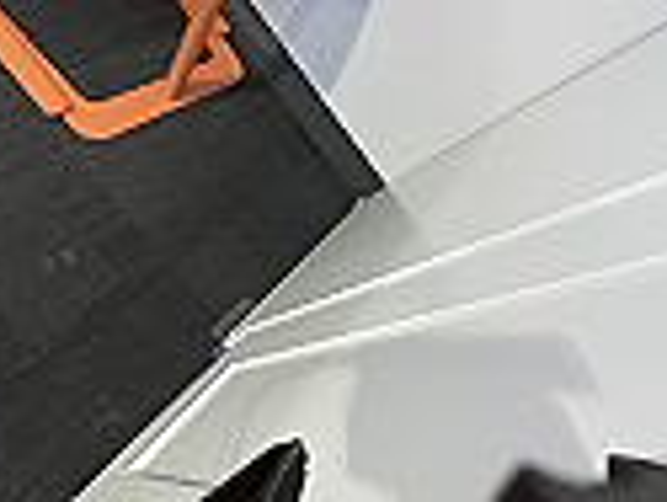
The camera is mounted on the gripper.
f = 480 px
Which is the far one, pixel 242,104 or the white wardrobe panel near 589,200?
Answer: In this photo, of pixel 242,104 and the white wardrobe panel near 589,200, the more distant one is pixel 242,104.
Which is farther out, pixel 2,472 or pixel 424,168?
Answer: Between pixel 2,472 and pixel 424,168, the one lying at greater depth is pixel 424,168.
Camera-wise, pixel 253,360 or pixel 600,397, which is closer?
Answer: Between pixel 253,360 and pixel 600,397, the one more in the foreground is pixel 600,397.
